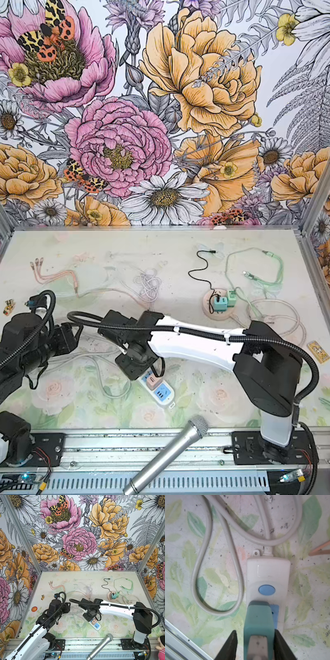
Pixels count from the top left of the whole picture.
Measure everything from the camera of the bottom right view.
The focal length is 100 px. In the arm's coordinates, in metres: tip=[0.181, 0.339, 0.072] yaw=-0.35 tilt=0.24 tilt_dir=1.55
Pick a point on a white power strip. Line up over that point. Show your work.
White power strip: at (267, 572)
Going straight down, the gripper lands at: (254, 635)
Gap right in the image ≈ 0.014 m
Gap up in the image ≈ 0.053 m
Image right, in the arm's axes = (cos(yaw), sin(yaw)) = (cos(-0.35), sin(-0.35)) = (0.939, -0.343)
Image up, in the arm's axes = (-sin(yaw), cos(yaw)) = (0.343, 0.939)
Move = gap right × image right + gap up × image up = 0.014 × (0.939, -0.343) + 0.053 × (0.343, 0.939) = (0.031, 0.045) m
Target = tip + move = (0.181, 0.339) + (0.031, 0.045) = (0.212, 0.384) m
Length of the move = √(0.031² + 0.045²) = 0.055 m
Lined up before the move (within 0.02 m)? 0.055 ≥ 0.02, so no
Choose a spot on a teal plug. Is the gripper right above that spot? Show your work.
Teal plug: at (258, 617)
Going straight down, the gripper lands at: (254, 635)
Gap right in the image ≈ 0.004 m
Gap up in the image ≈ 0.018 m
Image right, in the arm's axes = (cos(yaw), sin(yaw)) = (cos(-0.35), sin(-0.35)) = (0.939, -0.343)
Image up, in the arm's axes = (-sin(yaw), cos(yaw)) = (0.343, 0.939)
Move = gap right × image right + gap up × image up = 0.004 × (0.939, -0.343) + 0.018 × (0.343, 0.939) = (0.010, 0.016) m
Target = tip + move = (0.181, 0.339) + (0.010, 0.016) = (0.191, 0.355) m
Length of the move = √(0.010² + 0.016²) = 0.019 m
Lined up (within 0.02 m)? 0.019 < 0.02, so yes
